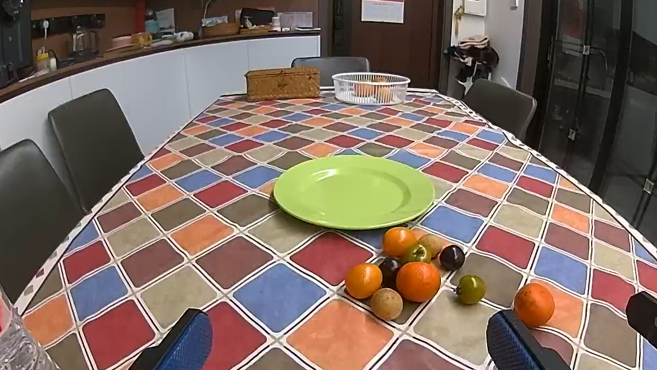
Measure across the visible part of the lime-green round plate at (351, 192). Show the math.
Physical span ≈ 21.9 cm
Edge pixels: (273, 192), (434, 192)
Span in the image = 434 - 273 = 161 px
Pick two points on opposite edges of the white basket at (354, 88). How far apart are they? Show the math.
Physical span ≈ 23.1 cm
Edge pixels: (334, 89), (406, 89)
Span in the image = 406 - 334 = 72 px
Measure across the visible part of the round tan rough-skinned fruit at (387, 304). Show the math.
Physical span ≈ 2.8 cm
Edge pixels: (375, 292), (398, 315)
Span in the image = √((398 - 375)² + (315 - 292)²) = 33 px
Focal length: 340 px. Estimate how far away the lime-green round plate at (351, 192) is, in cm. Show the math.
Distance = focal length × physical span / span in the image = 340 × 21.9 / 161 = 46.2 cm
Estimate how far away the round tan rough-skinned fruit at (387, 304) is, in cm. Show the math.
Distance = focal length × physical span / span in the image = 340 × 2.8 / 33 = 28.8 cm
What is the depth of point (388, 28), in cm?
230.5
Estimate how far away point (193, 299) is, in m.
0.293
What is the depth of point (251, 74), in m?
1.031
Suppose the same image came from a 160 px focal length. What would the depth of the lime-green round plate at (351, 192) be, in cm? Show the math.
Distance = focal length × physical span / span in the image = 160 × 21.9 / 161 = 21.8 cm
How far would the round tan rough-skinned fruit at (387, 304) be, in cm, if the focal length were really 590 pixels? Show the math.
Distance = focal length × physical span / span in the image = 590 × 2.8 / 33 = 50.1 cm
